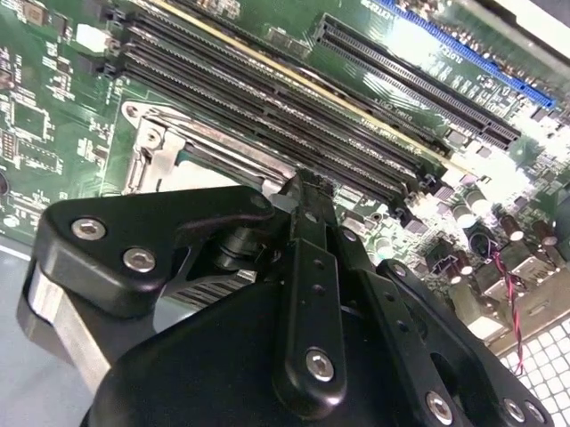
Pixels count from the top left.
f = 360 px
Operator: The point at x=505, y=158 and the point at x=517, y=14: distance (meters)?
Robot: 0.105 m.
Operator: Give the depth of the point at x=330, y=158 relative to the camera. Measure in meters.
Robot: 0.162 m.
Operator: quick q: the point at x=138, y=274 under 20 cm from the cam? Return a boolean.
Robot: True
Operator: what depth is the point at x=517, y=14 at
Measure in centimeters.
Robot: 6.5 cm.
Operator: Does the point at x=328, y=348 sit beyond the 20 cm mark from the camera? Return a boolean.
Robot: False
